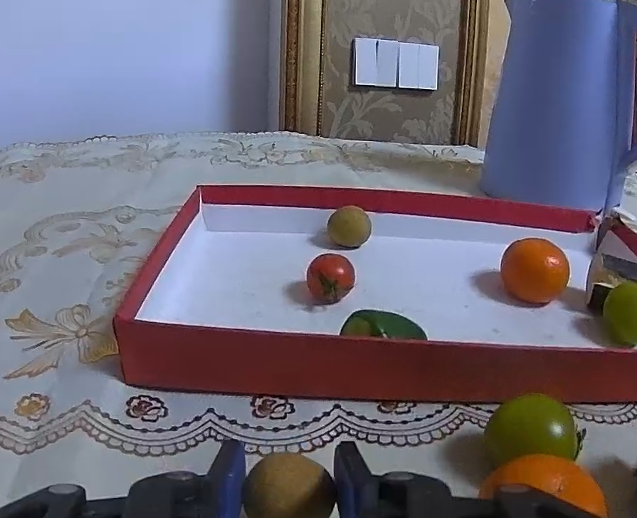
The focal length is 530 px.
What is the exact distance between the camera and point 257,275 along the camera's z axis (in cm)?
31.8

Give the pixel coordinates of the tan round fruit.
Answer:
[288,494]

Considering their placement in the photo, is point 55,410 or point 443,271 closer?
point 55,410

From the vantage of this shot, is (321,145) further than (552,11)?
Yes

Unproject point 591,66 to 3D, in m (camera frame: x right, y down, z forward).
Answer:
(0.248, -0.182, 0.418)

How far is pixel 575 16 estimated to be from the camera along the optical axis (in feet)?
1.333

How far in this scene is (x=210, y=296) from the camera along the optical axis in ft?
0.960

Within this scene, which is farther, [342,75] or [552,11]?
[342,75]

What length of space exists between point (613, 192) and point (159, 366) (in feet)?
1.471

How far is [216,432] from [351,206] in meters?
0.203

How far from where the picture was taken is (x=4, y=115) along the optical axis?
0.856 metres

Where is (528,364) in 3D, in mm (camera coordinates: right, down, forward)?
(88, 42, 206)

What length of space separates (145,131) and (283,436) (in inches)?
34.63

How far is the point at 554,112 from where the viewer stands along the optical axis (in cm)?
44.2

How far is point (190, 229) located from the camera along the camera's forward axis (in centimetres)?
33.8

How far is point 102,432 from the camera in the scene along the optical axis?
187mm

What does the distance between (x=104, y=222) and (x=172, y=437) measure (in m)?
0.251

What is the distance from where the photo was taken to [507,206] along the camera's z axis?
381 mm
